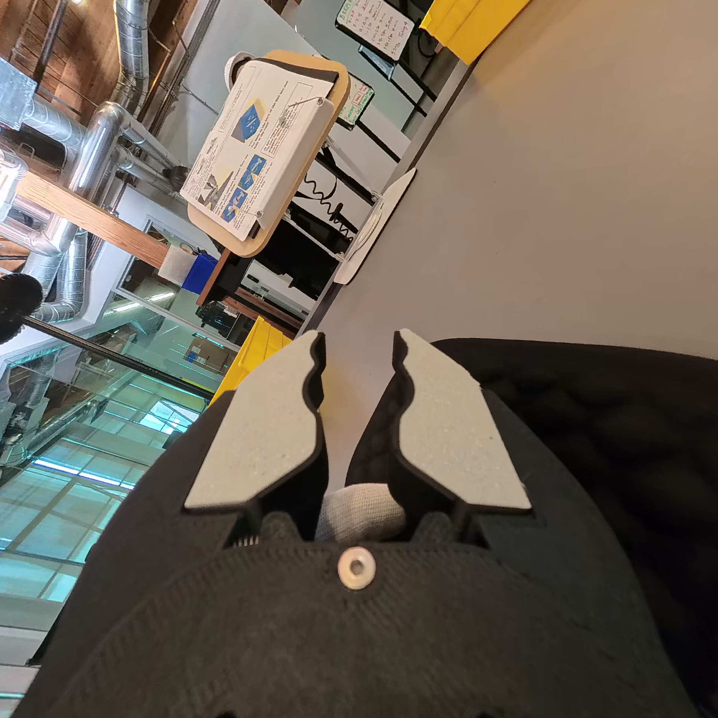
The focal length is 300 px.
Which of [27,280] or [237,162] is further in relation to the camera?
[27,280]

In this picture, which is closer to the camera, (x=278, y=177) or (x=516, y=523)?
(x=516, y=523)

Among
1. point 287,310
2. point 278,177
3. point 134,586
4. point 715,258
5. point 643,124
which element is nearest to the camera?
point 134,586

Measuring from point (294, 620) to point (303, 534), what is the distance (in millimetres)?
62

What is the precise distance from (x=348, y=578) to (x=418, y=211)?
40.9 cm

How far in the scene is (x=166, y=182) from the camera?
354.7cm

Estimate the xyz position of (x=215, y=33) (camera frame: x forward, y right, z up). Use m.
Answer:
(3.596, -1.716, 3.886)

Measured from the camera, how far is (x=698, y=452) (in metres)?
0.071

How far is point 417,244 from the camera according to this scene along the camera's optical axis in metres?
0.332

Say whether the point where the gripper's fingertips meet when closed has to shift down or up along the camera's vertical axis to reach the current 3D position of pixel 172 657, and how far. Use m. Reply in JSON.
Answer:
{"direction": "down", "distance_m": 0.050}

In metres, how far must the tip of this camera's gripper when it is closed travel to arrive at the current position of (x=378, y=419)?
0.073

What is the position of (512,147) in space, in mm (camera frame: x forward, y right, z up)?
(250, 128, 176)

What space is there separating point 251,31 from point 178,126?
1425mm

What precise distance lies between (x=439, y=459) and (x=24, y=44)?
4.484m

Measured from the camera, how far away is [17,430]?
13.057ft

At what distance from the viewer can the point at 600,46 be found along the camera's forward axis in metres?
0.210

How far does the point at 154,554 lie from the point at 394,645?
0.144 ft

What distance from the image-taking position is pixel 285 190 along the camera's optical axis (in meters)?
0.476

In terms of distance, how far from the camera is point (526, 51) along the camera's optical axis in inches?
12.68

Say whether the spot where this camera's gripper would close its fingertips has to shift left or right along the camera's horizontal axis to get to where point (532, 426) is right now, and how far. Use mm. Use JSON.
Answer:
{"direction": "right", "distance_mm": 63}

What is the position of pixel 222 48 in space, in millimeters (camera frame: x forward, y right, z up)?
(3654, -1658, 3763)

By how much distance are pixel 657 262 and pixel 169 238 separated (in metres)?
4.710

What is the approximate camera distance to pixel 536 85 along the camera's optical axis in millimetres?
266

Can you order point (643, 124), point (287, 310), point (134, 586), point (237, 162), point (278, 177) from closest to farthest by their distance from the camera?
1. point (134, 586)
2. point (643, 124)
3. point (278, 177)
4. point (237, 162)
5. point (287, 310)

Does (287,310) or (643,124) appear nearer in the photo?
(643,124)

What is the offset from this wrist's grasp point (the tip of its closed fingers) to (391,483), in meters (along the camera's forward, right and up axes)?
(-0.065, 0.008, -0.043)

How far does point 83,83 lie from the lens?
295.4 cm
